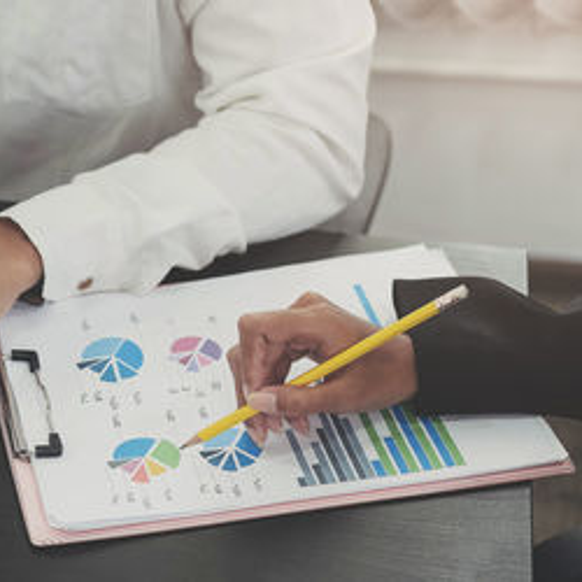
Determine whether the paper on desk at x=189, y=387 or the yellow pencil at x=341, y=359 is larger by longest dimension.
the paper on desk
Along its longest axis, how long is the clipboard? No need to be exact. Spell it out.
twenty-nine centimetres
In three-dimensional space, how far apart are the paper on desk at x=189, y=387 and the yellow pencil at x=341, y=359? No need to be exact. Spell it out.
nine centimetres
